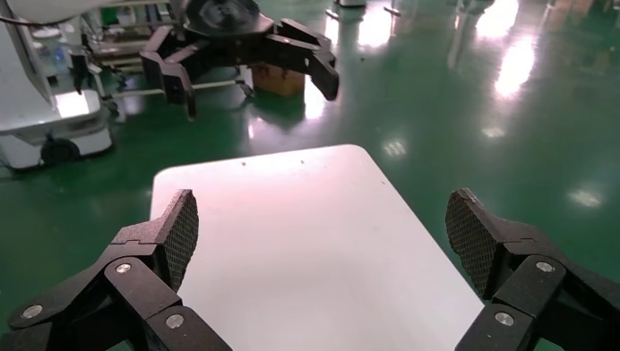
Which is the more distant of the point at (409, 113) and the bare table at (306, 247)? The point at (409, 113)
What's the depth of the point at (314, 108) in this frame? 3.14m
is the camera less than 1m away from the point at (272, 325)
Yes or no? Yes
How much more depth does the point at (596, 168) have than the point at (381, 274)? 1.73m
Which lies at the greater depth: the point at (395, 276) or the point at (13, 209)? The point at (13, 209)
